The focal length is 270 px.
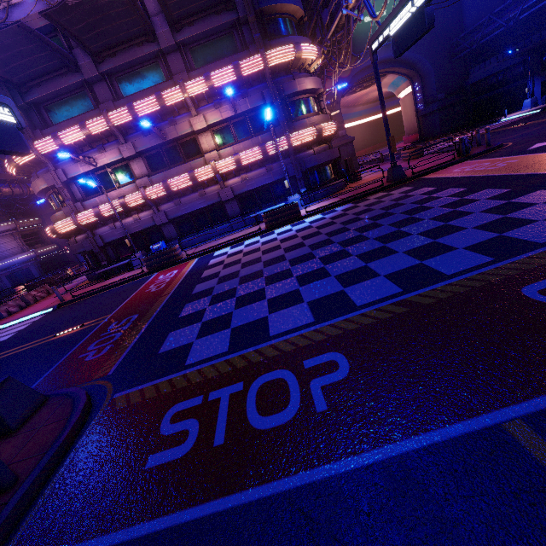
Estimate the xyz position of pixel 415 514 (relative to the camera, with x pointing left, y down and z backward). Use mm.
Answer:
(-1143, 1947, -2197)

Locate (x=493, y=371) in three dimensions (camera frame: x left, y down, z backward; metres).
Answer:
(-2.51, 1.12, -3.11)

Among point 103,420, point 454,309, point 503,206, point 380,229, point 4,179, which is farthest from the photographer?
point 4,179

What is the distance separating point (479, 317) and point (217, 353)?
177 inches

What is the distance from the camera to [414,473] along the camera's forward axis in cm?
246

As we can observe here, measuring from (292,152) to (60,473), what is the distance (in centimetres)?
1870

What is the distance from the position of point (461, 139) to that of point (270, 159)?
1142cm

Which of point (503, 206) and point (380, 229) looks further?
point (380, 229)

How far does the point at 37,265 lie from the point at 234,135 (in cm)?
4018

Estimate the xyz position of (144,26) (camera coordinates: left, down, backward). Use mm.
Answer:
(7014, -13493, -14914)

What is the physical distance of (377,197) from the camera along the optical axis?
47.6 feet

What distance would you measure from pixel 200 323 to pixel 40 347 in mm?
7514

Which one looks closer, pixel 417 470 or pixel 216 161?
pixel 417 470

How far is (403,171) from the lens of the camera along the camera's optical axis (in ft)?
52.2

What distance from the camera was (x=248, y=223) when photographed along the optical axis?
1998 cm

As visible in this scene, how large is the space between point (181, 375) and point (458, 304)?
5002mm

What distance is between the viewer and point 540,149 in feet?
39.3

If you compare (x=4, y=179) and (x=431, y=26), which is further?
(x=4, y=179)

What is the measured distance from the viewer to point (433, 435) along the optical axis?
2.70m

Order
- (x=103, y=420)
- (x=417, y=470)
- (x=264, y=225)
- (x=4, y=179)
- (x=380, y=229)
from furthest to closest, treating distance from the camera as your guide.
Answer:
(x=4, y=179) > (x=264, y=225) > (x=380, y=229) > (x=103, y=420) > (x=417, y=470)

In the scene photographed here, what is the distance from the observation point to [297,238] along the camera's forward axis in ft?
40.0

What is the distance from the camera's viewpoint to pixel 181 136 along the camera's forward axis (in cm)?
1816

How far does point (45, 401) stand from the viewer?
5.69 meters
